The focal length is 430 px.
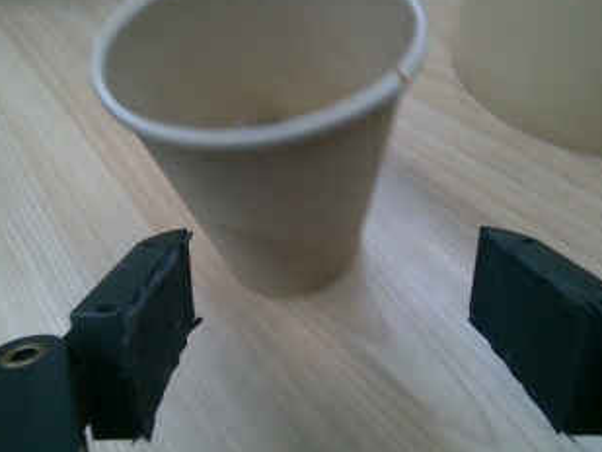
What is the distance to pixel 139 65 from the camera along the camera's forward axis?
0.107 meters

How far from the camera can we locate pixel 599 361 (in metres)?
0.067

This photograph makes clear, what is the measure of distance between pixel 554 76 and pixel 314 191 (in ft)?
0.410

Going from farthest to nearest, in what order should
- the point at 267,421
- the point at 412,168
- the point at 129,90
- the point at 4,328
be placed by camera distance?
the point at 412,168
the point at 4,328
the point at 267,421
the point at 129,90

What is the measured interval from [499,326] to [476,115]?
5.13 inches

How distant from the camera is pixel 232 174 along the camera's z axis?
0.085 metres

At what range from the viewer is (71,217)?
0.173 meters

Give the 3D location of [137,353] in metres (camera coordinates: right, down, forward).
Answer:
(-0.025, 0.019, 0.064)

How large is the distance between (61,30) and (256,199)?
251 mm

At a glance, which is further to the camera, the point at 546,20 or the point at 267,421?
the point at 546,20

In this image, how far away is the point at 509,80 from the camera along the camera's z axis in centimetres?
17.7

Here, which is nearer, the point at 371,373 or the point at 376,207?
the point at 371,373

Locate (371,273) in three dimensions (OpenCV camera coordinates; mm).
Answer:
(25, 17, 149)

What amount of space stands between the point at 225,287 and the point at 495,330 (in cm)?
9.0

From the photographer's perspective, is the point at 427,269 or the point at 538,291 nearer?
the point at 538,291

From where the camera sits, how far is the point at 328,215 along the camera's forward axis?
0.350 ft

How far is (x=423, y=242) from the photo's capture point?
0.156 m

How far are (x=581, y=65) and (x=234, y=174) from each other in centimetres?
14.0

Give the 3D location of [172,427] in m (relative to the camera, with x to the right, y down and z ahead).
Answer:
(-0.038, 0.059, 0.123)

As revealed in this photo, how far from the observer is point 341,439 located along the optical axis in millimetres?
119

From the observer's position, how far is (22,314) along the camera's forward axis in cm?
14.8

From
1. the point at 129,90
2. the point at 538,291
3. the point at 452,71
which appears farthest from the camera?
the point at 452,71
